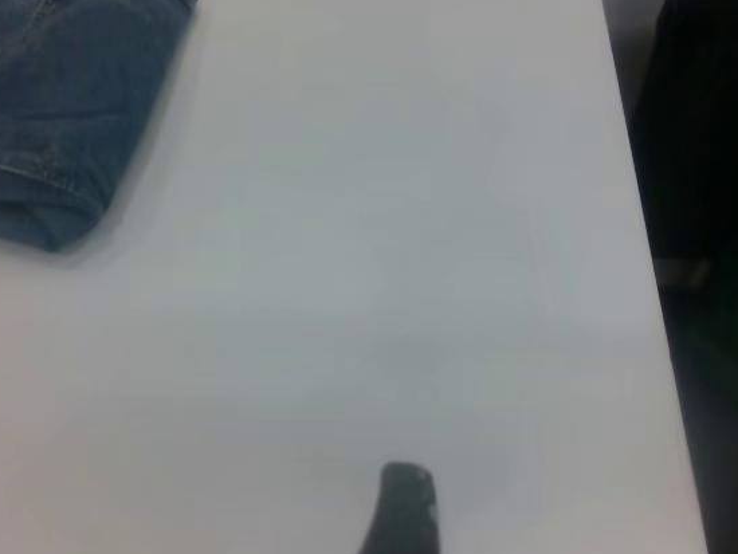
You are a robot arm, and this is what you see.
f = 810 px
(1) How far is pixel x=150, y=113 away from pixel x=46, y=315?
A) 27 centimetres
B) 16 centimetres
Solution: B) 16 centimetres
(2) Say the depth of pixel x=644, y=519.
A) 41 centimetres
B) 28 centimetres
Solution: A) 41 centimetres
(3) Is pixel x=591, y=354 less than 20 centimetres out from the lens?
A) No
B) Yes
Solution: A) No
(4) What's the camera depth reading for pixel x=193, y=330?
A) 79 centimetres
B) 46 centimetres
C) 137 centimetres
D) 238 centimetres
Solution: B) 46 centimetres
